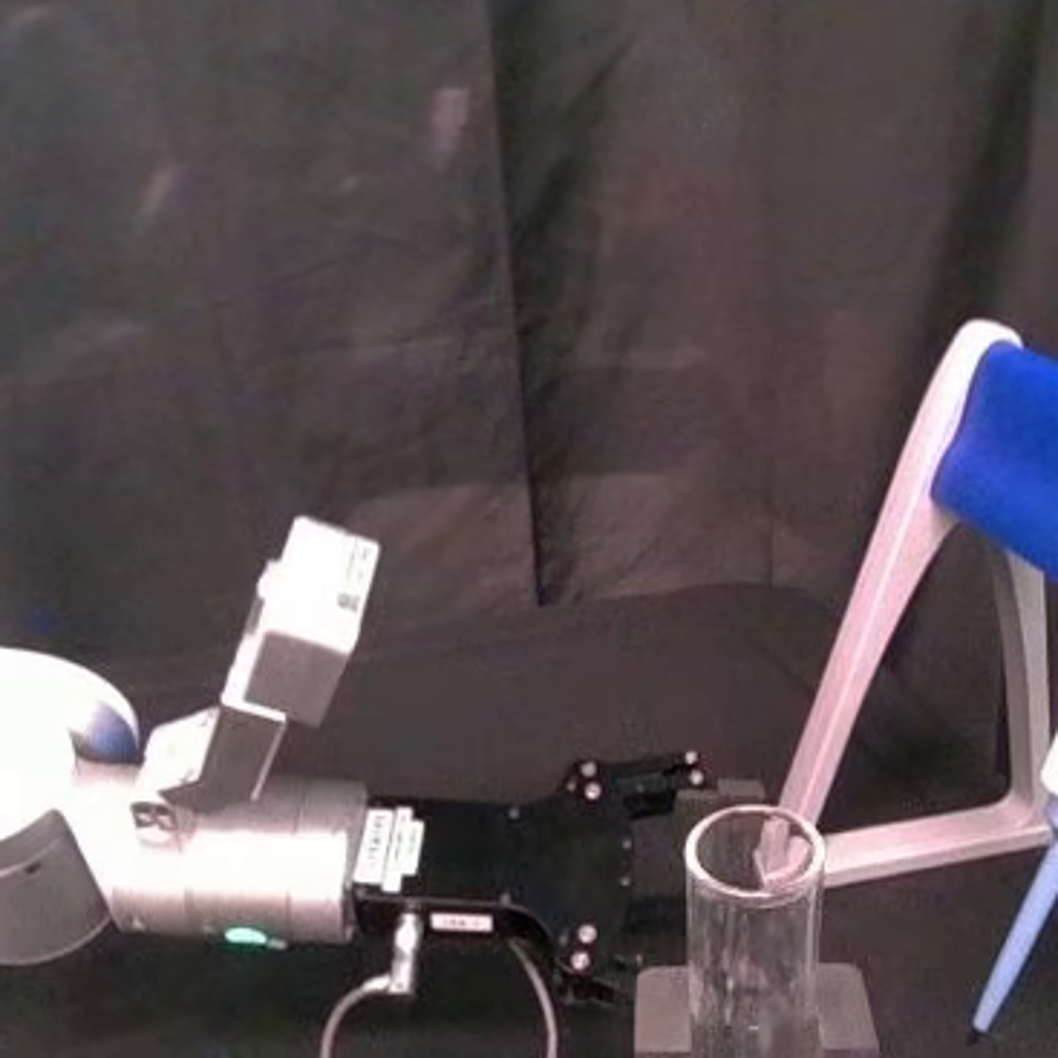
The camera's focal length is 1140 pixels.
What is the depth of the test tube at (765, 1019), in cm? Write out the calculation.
Real span ≈ 1.6 cm
Opposite edges: (690, 1019), (817, 1019)
Span in pixels = 817 - 690 = 127 px
Depth = focal length * real span / span in pixels = 1140 * 1.6 / 127 = 14.4 cm
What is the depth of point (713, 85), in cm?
72.4
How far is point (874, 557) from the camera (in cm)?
50.7
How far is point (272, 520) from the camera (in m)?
0.758
